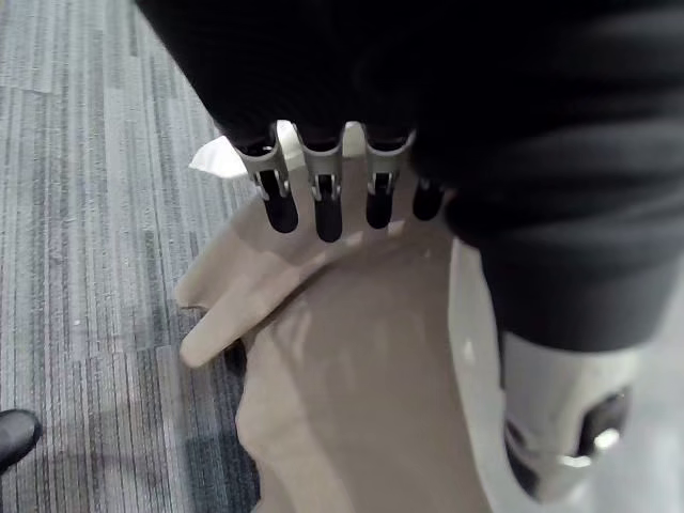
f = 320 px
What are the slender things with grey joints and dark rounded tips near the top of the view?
They are the fingers of a robotic hand.
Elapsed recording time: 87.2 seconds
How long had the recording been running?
87.2 seconds
From the camera, how far is the spot at pixel 213,422? Answer in cm. Roughly is fine.
55 centimeters
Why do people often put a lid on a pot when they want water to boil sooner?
A lid traps heat and steam, so the water warms up faster.
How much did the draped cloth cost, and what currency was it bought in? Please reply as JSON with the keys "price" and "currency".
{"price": "can't tell from the photo", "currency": "can't tell from the photo"}
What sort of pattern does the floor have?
The floor has a streaky pattern of thin lines in different shades of grey.
How far is the spot at pixel 20,295 from where the picture was taken? Answer in cm. Roughly is fine.
48 centimeters
Calculate the distance from the spot at pixel 136,481 to the spot at 353,353. Answer in cm. Roughly is fine.
47 centimeters
